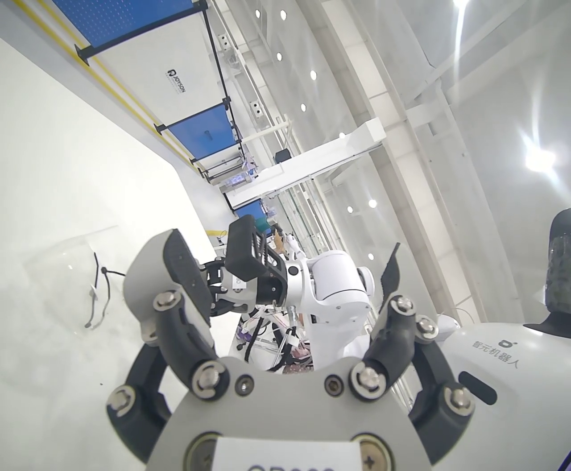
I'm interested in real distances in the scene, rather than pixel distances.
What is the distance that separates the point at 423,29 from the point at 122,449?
5.174m

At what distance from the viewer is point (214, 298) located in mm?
276

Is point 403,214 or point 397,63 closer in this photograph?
point 397,63

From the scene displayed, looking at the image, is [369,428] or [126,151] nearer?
[369,428]

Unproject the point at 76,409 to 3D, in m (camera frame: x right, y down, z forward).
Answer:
(-0.178, 0.144, 0.158)

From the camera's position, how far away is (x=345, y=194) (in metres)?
5.901

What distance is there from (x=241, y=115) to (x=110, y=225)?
544.2cm

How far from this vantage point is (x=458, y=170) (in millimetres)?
3616

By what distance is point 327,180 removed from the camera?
5979 mm

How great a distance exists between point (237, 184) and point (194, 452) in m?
5.204

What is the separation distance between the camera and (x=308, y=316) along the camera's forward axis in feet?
0.976

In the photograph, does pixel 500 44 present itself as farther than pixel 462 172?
No

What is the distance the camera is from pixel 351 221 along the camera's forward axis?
5939mm

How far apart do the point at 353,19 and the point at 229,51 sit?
2641mm

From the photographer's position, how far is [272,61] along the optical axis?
17.724 ft

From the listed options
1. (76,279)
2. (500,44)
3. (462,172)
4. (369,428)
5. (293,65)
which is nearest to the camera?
(369,428)

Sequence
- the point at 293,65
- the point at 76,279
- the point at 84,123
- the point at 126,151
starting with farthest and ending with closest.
the point at 293,65 > the point at 126,151 > the point at 84,123 > the point at 76,279

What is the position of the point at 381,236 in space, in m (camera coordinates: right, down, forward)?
(2.316, 0.020, 5.394)

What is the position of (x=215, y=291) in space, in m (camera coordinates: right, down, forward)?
(-0.094, 0.070, 0.267)

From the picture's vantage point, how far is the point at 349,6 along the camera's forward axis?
13.364 feet

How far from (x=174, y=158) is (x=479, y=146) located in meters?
4.742

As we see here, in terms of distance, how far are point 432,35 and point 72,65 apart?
15.244 ft

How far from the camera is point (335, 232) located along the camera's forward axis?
6046 millimetres
